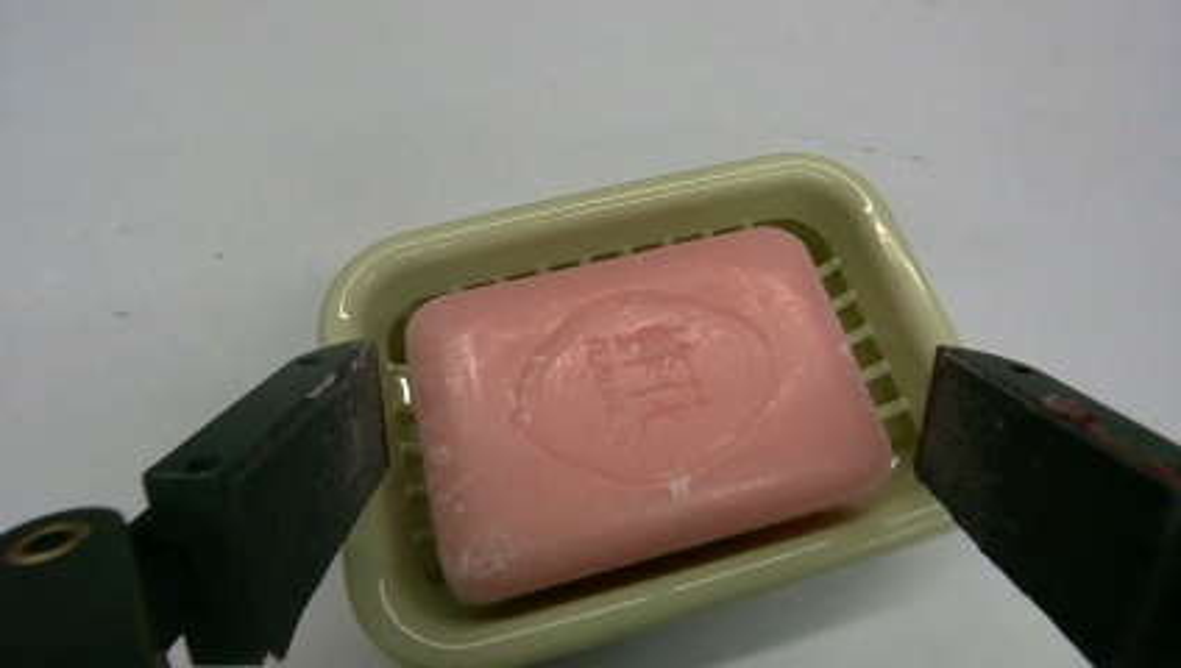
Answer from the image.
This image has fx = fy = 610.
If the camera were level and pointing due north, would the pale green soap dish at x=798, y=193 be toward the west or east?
east

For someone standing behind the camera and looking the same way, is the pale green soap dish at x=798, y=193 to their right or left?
right

